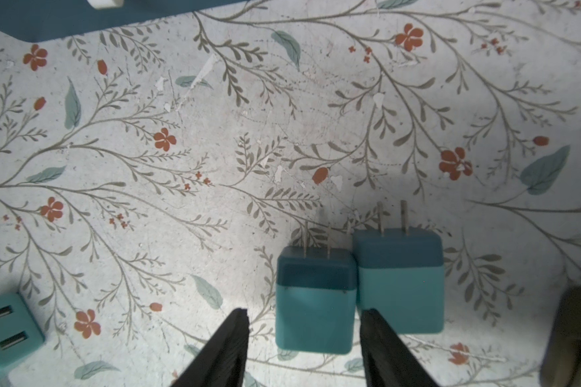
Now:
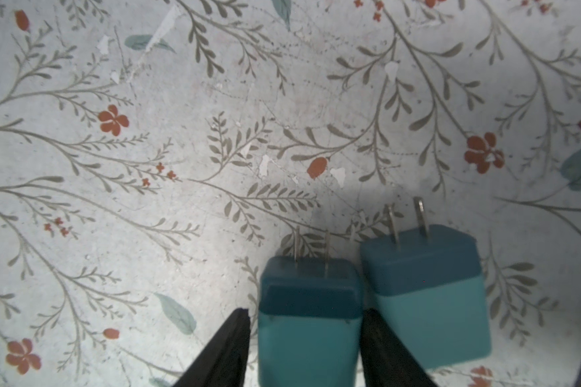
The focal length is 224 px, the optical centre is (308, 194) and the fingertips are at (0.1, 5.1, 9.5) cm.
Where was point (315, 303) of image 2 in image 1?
[319, 278]
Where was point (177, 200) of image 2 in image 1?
[210, 201]
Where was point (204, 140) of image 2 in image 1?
[232, 154]
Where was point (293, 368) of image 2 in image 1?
[303, 329]
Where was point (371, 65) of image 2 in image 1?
[362, 95]
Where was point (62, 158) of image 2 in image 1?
[125, 168]
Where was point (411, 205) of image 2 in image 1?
[396, 205]
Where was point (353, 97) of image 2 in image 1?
[348, 121]
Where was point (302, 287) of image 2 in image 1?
[308, 265]
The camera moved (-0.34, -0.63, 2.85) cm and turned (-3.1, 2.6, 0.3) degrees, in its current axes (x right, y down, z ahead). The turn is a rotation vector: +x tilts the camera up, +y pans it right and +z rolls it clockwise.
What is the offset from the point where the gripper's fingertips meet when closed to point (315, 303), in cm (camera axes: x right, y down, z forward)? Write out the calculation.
Same point in image 1: (319, 278)
Lens distortion: small
Corrected for the turn = (319, 278) rotated by (3.1, -2.6, -0.3) degrees = (309, 264)
Disparity in y = 264 − 303 = -39 px
Pixels from centre = 264 − 194 = 70 px
Depth = (focal length × move down − pixels from centre × move ahead) / disparity = (224 × (-0.63) − 70 × 2.85) / (-39) = (-141.12 − 199.5) / (-39) = -340.62 / (-39) = 8.7 cm
Right of the camera ≈ 0.3 cm
Down from the camera ≈ 4.0 cm
From the fingertips = (right, down, depth) − fingertips = (0.3, 4.0, 8.7) − (0.1, 5.1, 9.5) = (0.2, -1.1, -0.8) cm
Between the fingers? maybe
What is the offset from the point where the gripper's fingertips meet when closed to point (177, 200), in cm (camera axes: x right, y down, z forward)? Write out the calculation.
Same point in image 1: (210, 201)
Lens distortion: small
Corrected for the turn = (210, 201) rotated by (3.1, -2.6, -0.3) degrees = (198, 189)
Disparity in x = 198 − 177 = 21 px
Pixels from centre = 198 − 308 = -110 px
Depth = (focal length × move right − pixels from centre × move ahead) / disparity = (224 × (-0.34) − (-110) × 2.85) / 21 = (-76.16 − (-313.5)) / 21 = 237.34 / 21 = 11.3 cm
Right of the camera = (x − centre x) × depth / focal length = (177 − 308) × 11.3 / 224 = -6.6 cm
Down from the camera = (y − centre y) × depth / focal length = (200 − 194) × 11.3 / 224 = 0.3 cm
From the fingertips = (right, down, depth) − fingertips = (-6.6, 0.3, 11.3) − (0.1, 5.1, 9.5) = (-6.7, -4.8, 1.8) cm
Between the fingers? no
